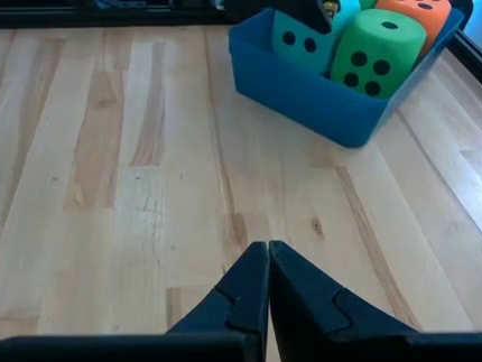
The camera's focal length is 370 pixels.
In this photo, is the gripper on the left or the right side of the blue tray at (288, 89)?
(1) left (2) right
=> 1
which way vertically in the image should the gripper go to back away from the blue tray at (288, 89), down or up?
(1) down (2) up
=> 1
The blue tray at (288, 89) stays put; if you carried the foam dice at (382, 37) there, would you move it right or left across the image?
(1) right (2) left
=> 2
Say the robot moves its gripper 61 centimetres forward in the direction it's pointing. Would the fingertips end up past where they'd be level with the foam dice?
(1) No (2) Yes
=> 2
